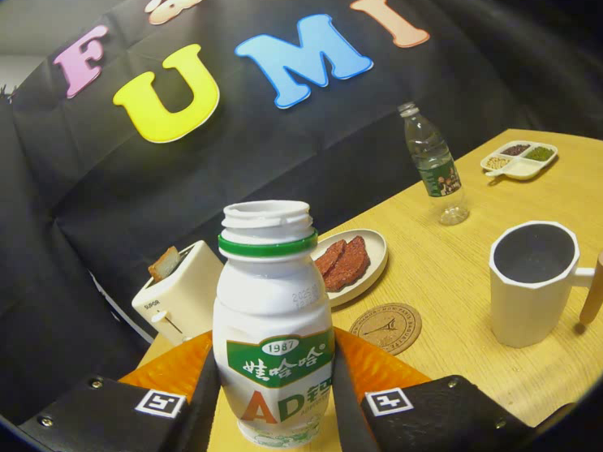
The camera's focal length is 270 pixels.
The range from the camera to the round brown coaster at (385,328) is 0.28 m.
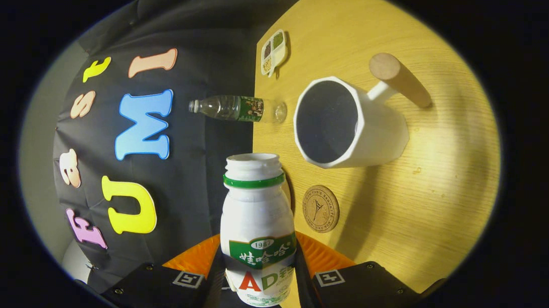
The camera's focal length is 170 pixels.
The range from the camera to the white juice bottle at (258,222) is 0.09 m.
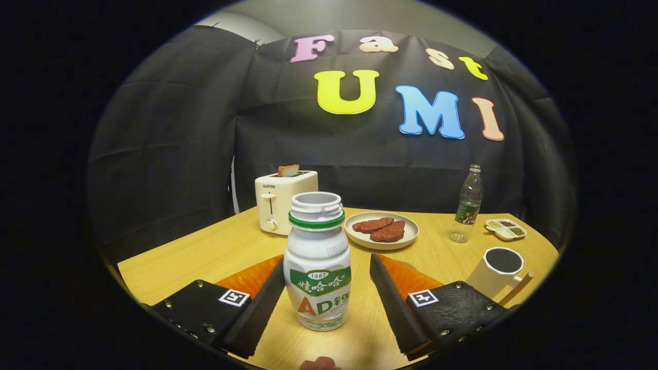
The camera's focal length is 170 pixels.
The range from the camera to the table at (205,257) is 0.27 m.
